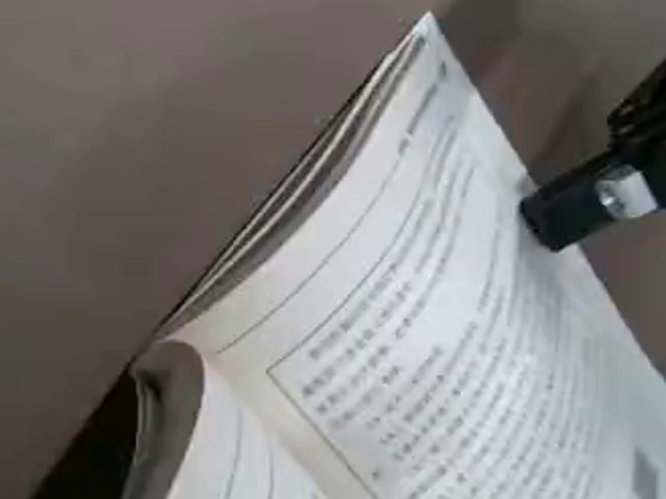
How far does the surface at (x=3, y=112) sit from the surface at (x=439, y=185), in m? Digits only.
0.136
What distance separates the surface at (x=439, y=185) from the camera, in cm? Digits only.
25.9
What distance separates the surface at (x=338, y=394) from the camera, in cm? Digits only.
21.2
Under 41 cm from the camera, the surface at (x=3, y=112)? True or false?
true
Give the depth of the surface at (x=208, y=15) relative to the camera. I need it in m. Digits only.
0.228
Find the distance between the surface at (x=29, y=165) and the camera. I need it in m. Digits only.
0.184
